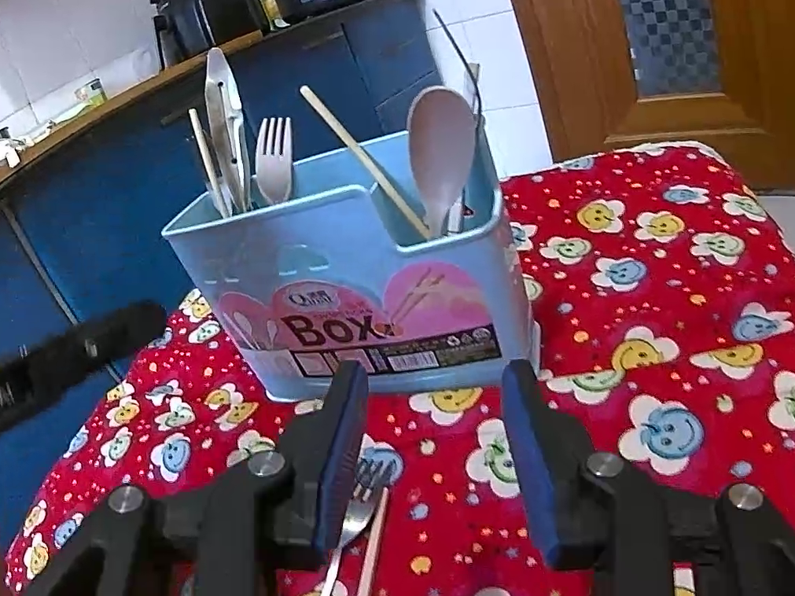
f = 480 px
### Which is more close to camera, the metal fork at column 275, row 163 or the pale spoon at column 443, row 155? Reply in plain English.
Measured from the camera, the closer of the metal fork at column 275, row 163 and the pale spoon at column 443, row 155 is the pale spoon.

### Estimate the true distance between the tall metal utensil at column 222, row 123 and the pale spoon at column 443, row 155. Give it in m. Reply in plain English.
The distance from the tall metal utensil at column 222, row 123 to the pale spoon at column 443, row 155 is 0.168 m.

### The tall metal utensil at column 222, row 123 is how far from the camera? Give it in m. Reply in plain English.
The distance between the lens and the tall metal utensil at column 222, row 123 is 0.282 m.

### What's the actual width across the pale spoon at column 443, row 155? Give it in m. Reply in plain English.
The span of the pale spoon at column 443, row 155 from edge to edge is 0.027 m.

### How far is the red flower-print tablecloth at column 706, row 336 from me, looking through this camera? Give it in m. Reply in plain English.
Looking through the camera, the red flower-print tablecloth at column 706, row 336 is about 0.242 m away.

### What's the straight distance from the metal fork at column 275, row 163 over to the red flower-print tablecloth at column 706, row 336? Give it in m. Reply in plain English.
Measured point to point, the metal fork at column 275, row 163 and the red flower-print tablecloth at column 706, row 336 are 0.275 m apart.

